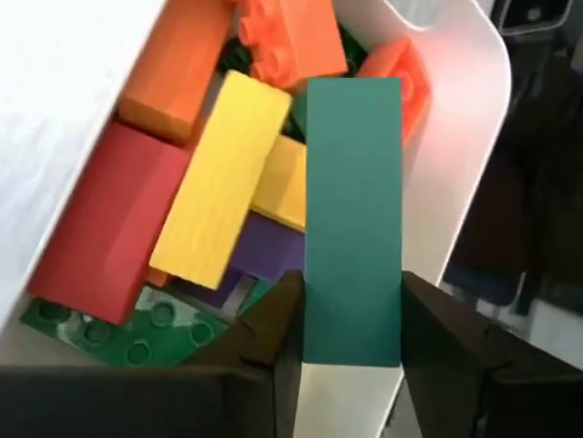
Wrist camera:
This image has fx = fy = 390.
**Which is farther out, the long yellow block near x=218, y=177 or the spot at pixel x=330, y=389? Answer "null" if you can't see it.**
the spot at pixel x=330, y=389

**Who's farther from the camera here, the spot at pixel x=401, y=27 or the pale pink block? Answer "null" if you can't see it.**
null

